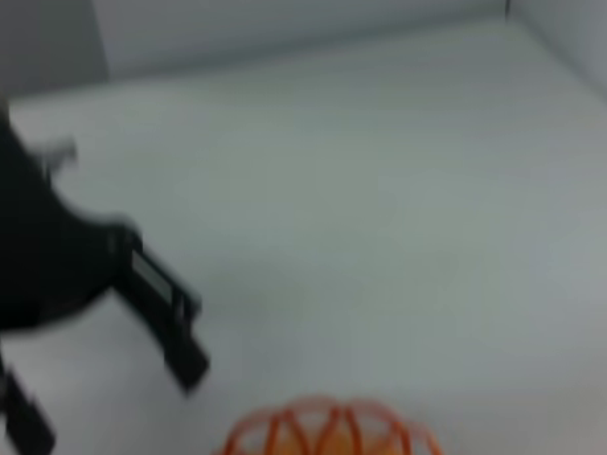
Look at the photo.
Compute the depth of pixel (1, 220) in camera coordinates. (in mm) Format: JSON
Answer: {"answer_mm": 325}
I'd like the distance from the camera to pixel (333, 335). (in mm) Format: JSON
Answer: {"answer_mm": 505}
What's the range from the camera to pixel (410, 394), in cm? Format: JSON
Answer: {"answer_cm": 46}
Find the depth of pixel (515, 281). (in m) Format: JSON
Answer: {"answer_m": 0.53}
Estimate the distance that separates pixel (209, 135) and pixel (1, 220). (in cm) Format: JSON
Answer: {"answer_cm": 40}
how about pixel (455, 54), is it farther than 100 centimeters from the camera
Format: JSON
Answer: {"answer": false}
